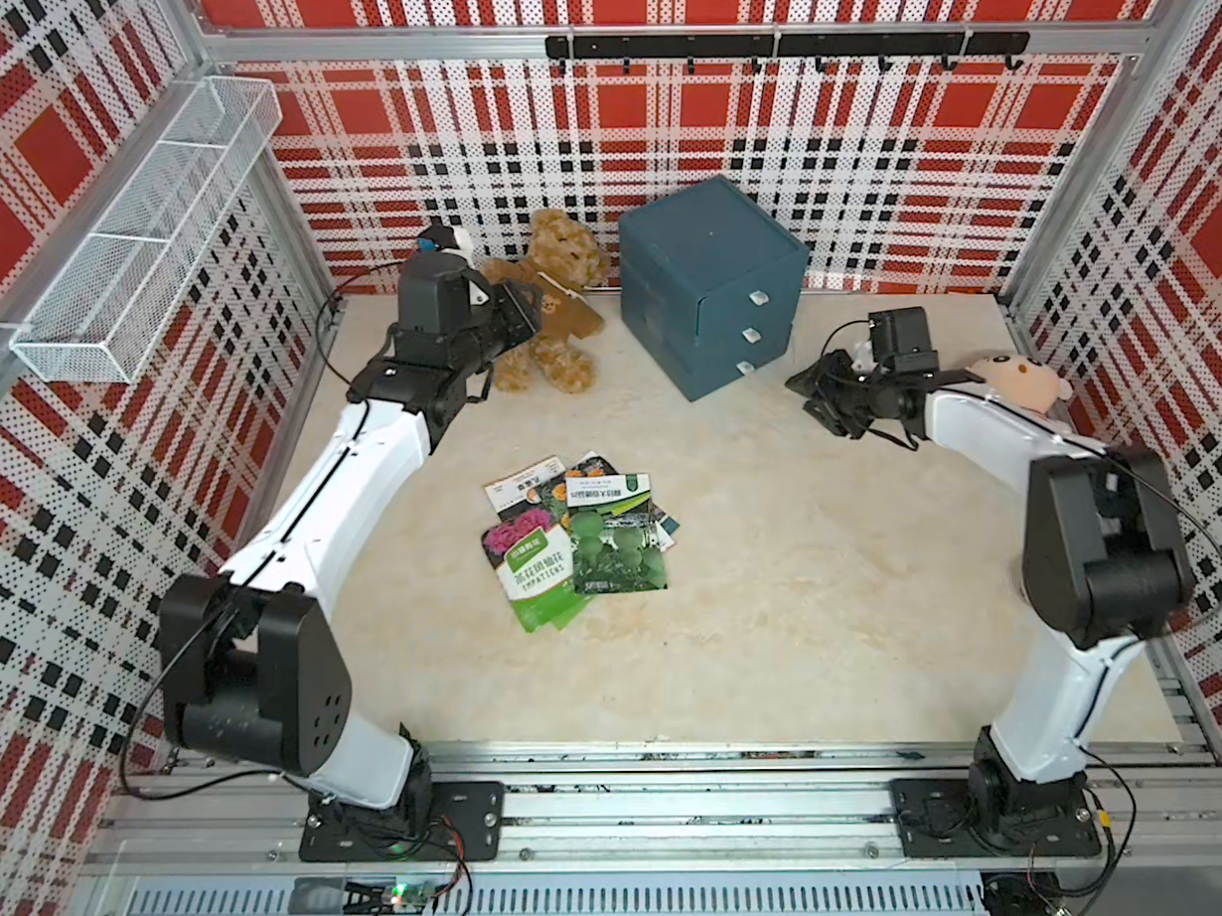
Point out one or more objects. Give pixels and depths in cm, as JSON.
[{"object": "black hook rail", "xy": [1012, 47], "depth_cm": 90.9}]
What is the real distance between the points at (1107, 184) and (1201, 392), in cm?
34.2
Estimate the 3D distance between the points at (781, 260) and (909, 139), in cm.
27.8
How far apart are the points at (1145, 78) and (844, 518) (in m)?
0.685
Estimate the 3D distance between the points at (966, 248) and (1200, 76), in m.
0.395
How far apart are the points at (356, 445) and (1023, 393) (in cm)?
88.4
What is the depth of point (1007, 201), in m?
1.135
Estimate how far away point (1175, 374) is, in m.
0.916
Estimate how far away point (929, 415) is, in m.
0.712
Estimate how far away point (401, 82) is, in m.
0.978
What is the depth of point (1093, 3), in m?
0.902
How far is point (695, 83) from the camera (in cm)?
98.8
